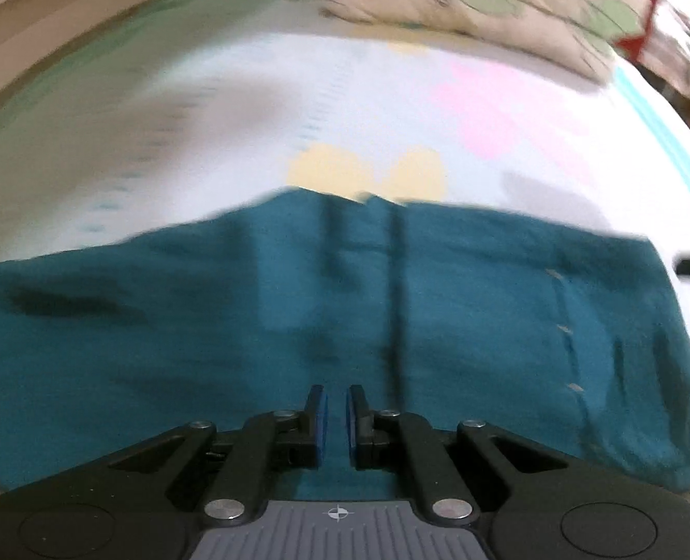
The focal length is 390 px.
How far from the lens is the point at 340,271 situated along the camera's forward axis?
216 millimetres

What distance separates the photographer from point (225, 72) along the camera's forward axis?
40.1 cm

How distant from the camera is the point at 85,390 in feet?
0.513

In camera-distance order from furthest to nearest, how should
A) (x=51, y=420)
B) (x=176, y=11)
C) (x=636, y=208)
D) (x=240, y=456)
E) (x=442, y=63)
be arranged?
(x=176, y=11) → (x=442, y=63) → (x=636, y=208) → (x=51, y=420) → (x=240, y=456)

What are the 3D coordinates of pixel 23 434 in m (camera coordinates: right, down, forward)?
(-0.167, 0.077, 0.135)

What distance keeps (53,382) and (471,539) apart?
0.672 ft

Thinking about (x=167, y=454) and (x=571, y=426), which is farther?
(x=571, y=426)

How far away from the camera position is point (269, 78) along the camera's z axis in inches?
15.30

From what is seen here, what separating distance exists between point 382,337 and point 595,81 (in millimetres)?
657

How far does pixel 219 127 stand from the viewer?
12.72 inches

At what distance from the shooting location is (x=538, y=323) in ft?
0.677

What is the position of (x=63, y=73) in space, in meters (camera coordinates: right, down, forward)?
(-0.481, -0.370, 0.460)

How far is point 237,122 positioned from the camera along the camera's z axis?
0.328 metres

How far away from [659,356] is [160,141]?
1.444 ft

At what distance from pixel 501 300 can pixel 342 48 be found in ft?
1.358

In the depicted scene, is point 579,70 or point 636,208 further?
point 579,70

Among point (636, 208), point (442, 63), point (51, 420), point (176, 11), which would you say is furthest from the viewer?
point (176, 11)

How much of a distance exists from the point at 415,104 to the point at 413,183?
13.5 centimetres

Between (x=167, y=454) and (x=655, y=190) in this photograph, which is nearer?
(x=167, y=454)

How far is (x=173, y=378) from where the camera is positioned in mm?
168

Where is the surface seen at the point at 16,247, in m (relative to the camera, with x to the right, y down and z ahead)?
(-0.274, -0.033, 0.235)

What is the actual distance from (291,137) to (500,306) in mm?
219

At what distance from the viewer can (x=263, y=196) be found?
267 millimetres
